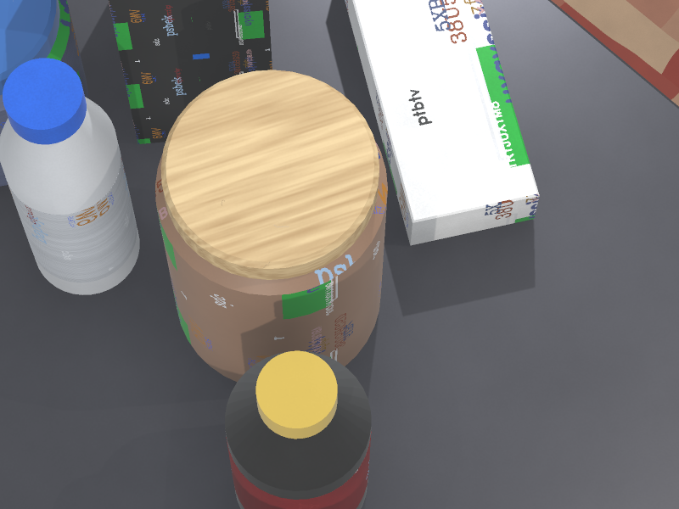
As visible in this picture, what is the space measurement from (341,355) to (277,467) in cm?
10.1

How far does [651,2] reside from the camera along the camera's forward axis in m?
1.654

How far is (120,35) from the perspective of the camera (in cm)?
82.4

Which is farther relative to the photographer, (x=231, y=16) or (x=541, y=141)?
(x=541, y=141)

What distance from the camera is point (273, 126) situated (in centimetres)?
77.0

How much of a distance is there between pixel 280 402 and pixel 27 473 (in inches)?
6.50

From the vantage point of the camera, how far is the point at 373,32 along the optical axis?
35.91 inches

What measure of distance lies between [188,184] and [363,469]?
136 mm

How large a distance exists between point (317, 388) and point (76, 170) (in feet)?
0.428

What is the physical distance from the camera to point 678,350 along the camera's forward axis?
0.885 meters

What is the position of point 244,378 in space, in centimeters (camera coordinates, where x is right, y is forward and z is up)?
(-3.7, 78.6, -4.8)

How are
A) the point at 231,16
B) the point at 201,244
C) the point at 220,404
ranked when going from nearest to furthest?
the point at 201,244
the point at 231,16
the point at 220,404

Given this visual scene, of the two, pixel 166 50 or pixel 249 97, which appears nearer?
pixel 249 97

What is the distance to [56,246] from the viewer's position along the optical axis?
84.3cm

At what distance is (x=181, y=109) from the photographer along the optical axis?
0.892m

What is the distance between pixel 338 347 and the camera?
84.6cm

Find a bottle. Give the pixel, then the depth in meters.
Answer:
(299, 434), 0.750 meters

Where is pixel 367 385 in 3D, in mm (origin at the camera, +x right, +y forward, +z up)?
(12, 878, -56)
